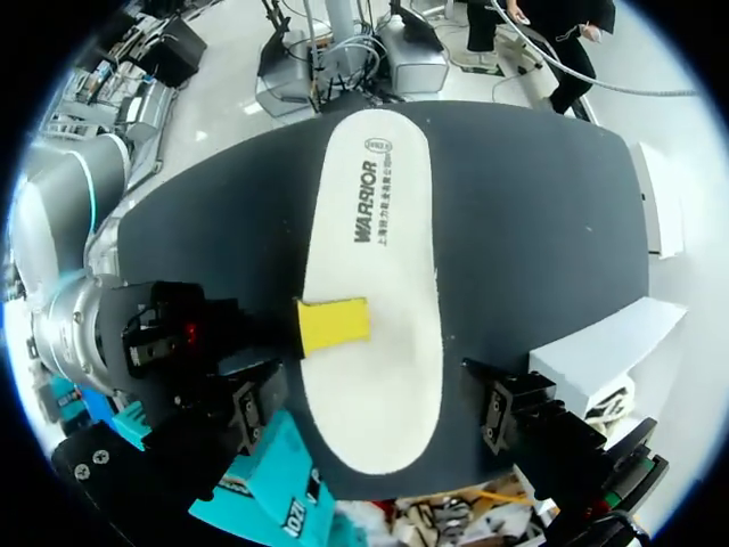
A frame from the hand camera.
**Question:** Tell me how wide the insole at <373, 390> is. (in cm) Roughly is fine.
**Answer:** Approx. 7 cm.

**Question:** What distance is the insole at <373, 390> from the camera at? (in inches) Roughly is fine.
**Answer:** Approx. 5 in.

